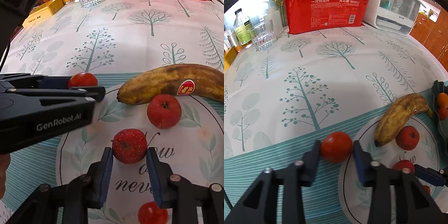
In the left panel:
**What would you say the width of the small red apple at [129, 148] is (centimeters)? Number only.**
3.2

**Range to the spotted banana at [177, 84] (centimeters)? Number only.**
13.6

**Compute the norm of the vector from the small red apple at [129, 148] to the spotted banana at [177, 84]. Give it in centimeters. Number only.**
8.0

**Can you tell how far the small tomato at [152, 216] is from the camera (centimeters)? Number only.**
9.5

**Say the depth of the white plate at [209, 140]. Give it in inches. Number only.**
5.3

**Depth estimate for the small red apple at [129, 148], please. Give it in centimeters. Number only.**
11.6

